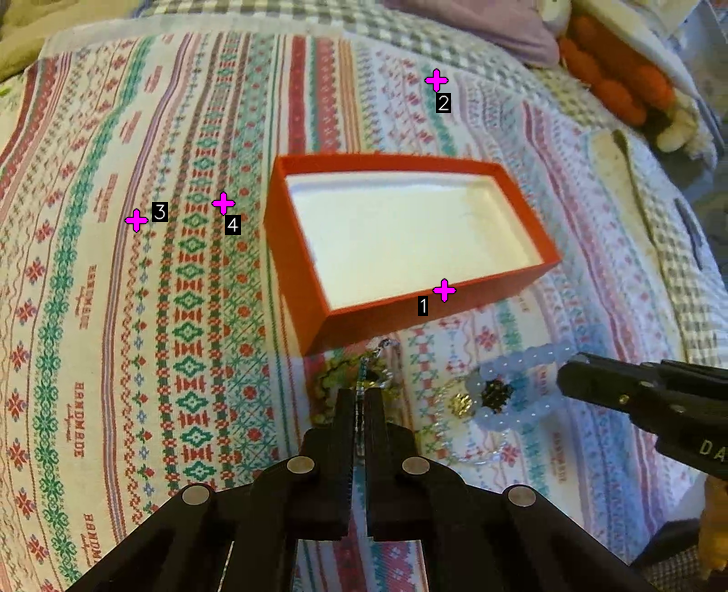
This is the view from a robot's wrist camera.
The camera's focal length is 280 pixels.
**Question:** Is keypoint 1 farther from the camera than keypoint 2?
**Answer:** no

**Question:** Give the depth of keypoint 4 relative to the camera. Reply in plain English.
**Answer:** The camera is separated from keypoint 4 by 22.5 centimetres.

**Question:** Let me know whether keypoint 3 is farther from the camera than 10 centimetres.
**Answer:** yes

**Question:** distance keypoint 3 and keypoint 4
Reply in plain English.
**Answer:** The distance of keypoint 3 from keypoint 4 is about 7.5 centimetres.

